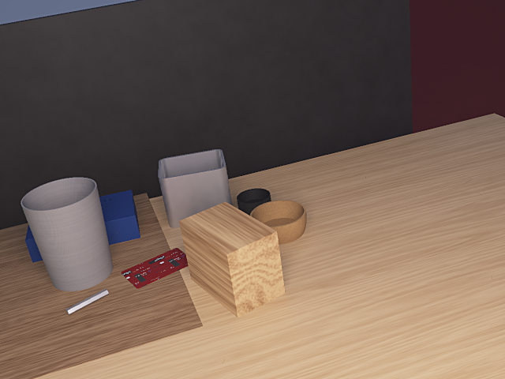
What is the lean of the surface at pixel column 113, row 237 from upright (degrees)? roughly 0 deg
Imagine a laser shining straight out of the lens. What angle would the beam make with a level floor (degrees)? roughly 25 deg
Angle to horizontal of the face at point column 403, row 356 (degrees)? roughly 0 deg
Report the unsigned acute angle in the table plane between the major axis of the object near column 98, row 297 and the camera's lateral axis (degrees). roughly 40 deg
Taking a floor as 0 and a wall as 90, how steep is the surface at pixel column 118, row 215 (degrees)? roughly 1 deg
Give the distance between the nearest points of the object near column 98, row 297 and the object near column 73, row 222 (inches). roughly 1 inch
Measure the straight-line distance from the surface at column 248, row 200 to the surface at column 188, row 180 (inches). roughly 4 inches
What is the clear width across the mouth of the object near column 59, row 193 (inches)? roughly 4 inches
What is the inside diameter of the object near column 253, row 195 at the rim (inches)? roughly 2 inches
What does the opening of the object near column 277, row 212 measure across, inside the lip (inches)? roughly 3 inches
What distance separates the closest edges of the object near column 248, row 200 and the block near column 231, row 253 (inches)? roughly 4 inches
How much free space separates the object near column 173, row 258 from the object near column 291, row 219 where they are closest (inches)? roughly 4 inches
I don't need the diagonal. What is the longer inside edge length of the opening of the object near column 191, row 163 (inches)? roughly 4 inches
